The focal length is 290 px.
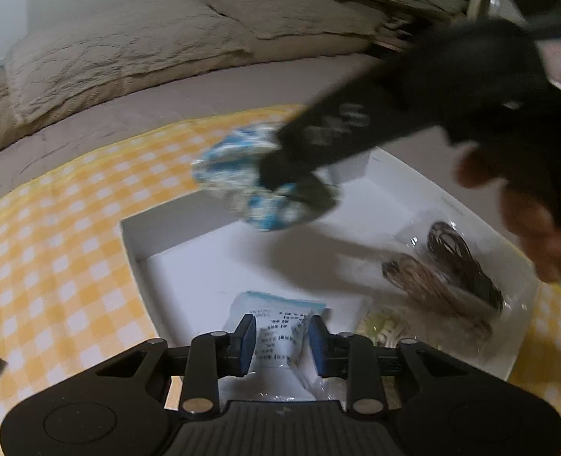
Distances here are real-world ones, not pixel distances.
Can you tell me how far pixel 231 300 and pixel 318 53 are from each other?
3.485ft

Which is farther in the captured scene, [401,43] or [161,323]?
[401,43]

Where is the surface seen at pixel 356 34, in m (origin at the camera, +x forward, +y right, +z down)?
(1.048, 0.329, -0.875)

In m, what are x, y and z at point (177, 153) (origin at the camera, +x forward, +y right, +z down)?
(0.375, -0.141, -0.105)

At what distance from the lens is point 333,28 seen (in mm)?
971

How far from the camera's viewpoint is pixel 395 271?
247mm

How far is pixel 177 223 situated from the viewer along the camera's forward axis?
242 mm

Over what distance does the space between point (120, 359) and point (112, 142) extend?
43.3 cm

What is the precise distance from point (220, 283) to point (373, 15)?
157.1 cm

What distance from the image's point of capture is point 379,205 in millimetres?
335

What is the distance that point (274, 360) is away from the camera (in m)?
0.15

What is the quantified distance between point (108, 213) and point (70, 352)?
0.16 metres

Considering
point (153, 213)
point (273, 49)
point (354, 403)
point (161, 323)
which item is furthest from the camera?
point (273, 49)

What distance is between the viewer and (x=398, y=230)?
30.3 cm

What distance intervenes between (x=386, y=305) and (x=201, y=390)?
20.0cm

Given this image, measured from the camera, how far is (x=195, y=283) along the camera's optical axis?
226mm

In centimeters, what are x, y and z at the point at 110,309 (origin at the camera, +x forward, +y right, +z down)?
(20.0, -14.0, 6.3)

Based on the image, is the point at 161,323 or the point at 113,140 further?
the point at 113,140

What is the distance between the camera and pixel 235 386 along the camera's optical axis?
14.7cm

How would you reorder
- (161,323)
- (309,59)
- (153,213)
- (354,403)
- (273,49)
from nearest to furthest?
(354,403)
(161,323)
(153,213)
(273,49)
(309,59)

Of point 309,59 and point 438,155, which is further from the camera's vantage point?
point 309,59

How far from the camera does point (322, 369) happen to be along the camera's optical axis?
9.9 cm

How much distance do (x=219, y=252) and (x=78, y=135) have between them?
417 mm
